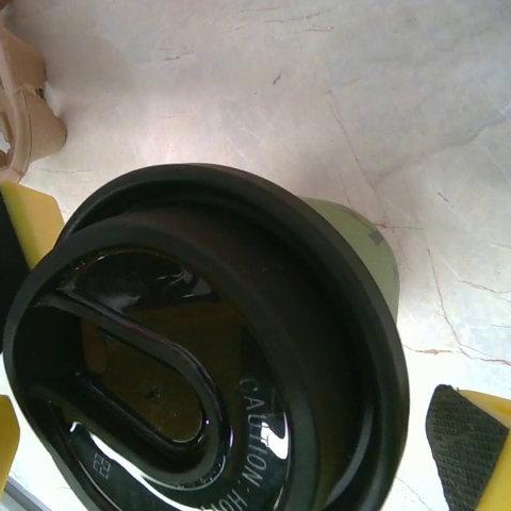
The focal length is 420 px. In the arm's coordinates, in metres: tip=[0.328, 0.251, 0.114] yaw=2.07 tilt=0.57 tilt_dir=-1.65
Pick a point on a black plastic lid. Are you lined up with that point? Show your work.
Black plastic lid: at (201, 351)
Where the gripper would land: (224, 414)
Offset right in the image ≈ -0.001 m
Offset up in the image ≈ 0.017 m
Image right, in the arm's axes = (cos(yaw), sin(yaw)) = (cos(2.07), sin(2.07)) = (-0.479, 0.878)
Image up, in the arm's axes = (-sin(yaw), cos(yaw)) = (-0.878, -0.479)
Move = offset right * image right + offset up * image up = -0.001 * (-0.479, 0.878) + 0.017 * (-0.878, -0.479) = (-0.014, -0.009) m
Target = tip + move = (0.328, 0.251) + (-0.014, -0.009) = (0.314, 0.242) m
Length of the move = sqrt((-0.014)^2 + (-0.009)^2) = 0.017 m
Lined up (within 0.02 m)? 0.017 < 0.02, so yes
